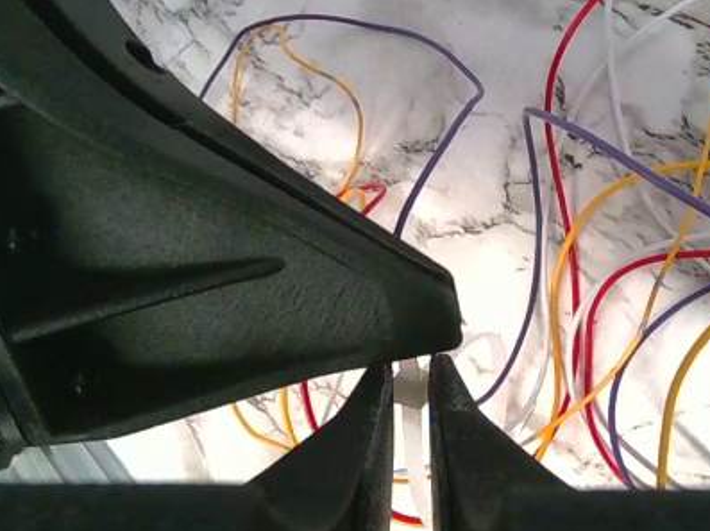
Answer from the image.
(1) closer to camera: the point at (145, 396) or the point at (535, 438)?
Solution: The point at (145, 396) is nearer.
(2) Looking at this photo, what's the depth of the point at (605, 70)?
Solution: 7.9 inches from the camera.
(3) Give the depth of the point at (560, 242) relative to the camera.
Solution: Roughly 8.2 inches from the viewpoint.
